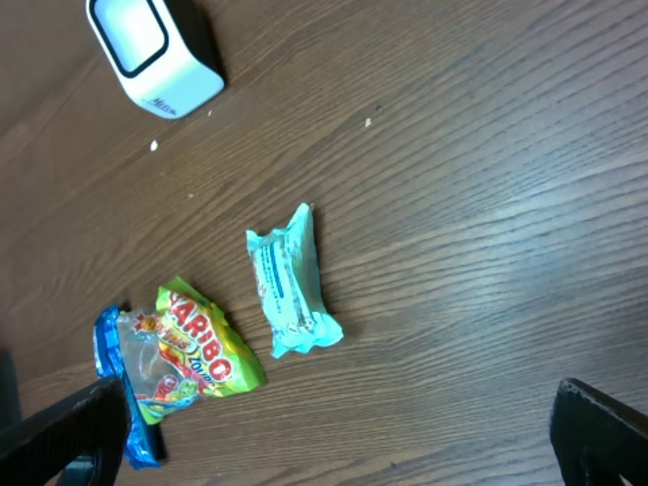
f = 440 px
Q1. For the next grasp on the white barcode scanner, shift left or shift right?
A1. left

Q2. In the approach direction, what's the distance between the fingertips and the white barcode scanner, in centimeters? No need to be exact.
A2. 38

